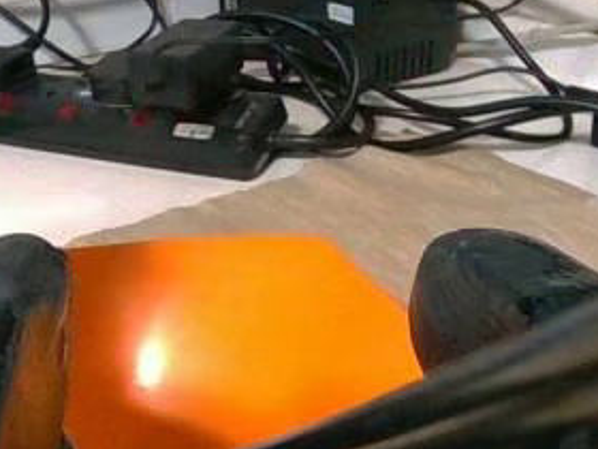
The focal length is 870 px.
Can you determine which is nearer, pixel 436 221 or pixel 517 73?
pixel 436 221

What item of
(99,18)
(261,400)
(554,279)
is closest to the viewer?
(554,279)

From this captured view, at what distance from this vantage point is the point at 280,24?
0.54 metres

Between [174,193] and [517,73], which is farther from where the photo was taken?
[517,73]

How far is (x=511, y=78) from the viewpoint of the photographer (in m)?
0.58

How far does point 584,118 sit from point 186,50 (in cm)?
24.6

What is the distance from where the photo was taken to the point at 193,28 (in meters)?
0.50

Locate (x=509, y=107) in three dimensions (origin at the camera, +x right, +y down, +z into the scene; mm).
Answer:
(114, -64, 486)

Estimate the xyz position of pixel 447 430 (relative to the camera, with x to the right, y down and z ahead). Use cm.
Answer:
(1.0, 1.5, 6.3)

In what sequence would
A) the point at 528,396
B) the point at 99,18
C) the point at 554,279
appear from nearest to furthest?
1. the point at 528,396
2. the point at 554,279
3. the point at 99,18

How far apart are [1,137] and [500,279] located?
1.665 ft

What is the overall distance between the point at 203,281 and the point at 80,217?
19.7 centimetres

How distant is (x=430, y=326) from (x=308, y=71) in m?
0.46

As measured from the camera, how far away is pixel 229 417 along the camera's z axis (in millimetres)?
271

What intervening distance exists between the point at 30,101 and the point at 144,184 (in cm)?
11.7

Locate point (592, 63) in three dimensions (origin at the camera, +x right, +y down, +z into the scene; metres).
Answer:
(0.182, -0.102, 0.561)

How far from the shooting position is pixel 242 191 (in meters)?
0.47

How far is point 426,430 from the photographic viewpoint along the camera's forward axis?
0.06m

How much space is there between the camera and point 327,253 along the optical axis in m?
0.27

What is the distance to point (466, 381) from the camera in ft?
0.21

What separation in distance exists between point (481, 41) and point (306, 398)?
0.43m

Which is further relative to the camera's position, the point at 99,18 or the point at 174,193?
the point at 99,18

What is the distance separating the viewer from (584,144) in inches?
20.33
